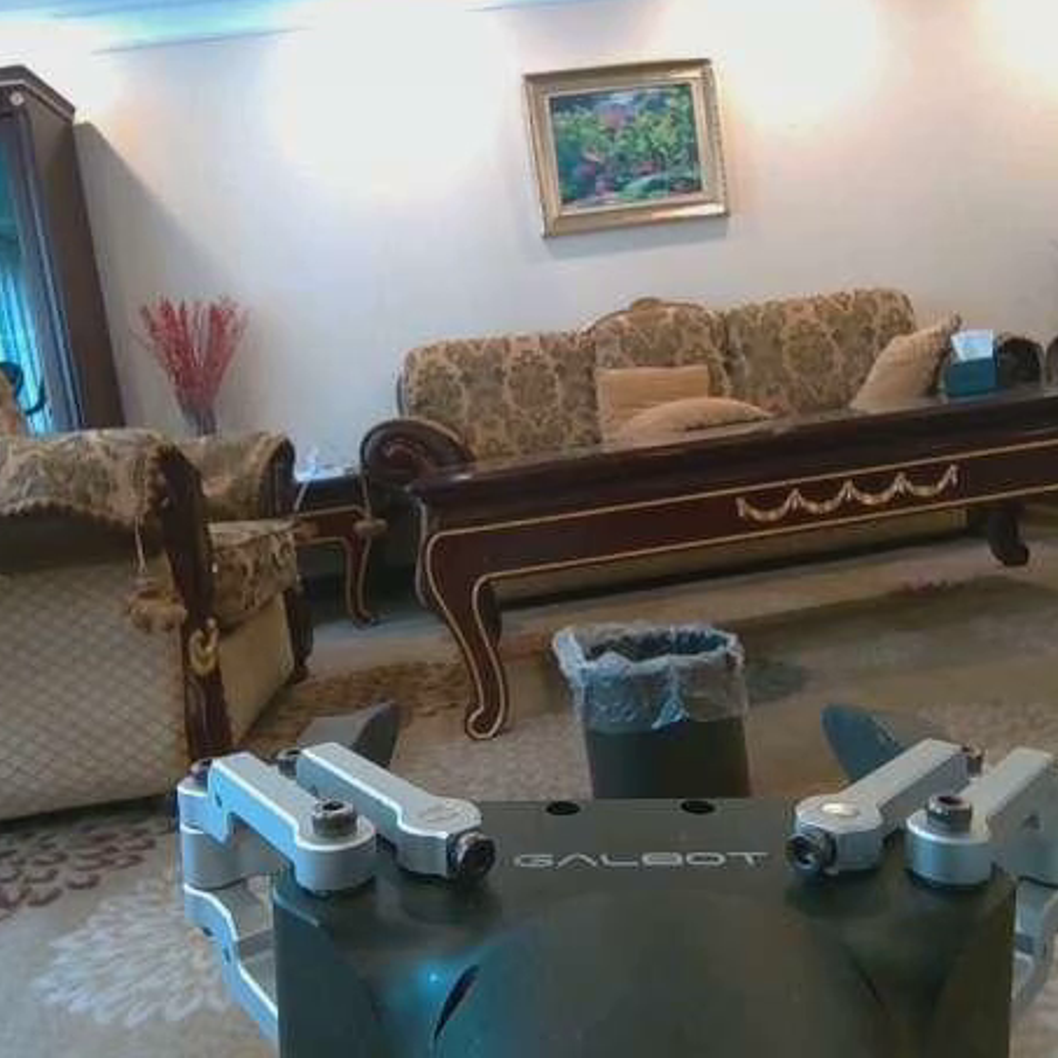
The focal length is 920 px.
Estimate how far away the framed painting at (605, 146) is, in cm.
389.2
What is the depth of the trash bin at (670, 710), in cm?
118.6
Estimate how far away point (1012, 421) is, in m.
1.84
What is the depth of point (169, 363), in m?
3.56
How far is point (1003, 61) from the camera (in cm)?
396.3
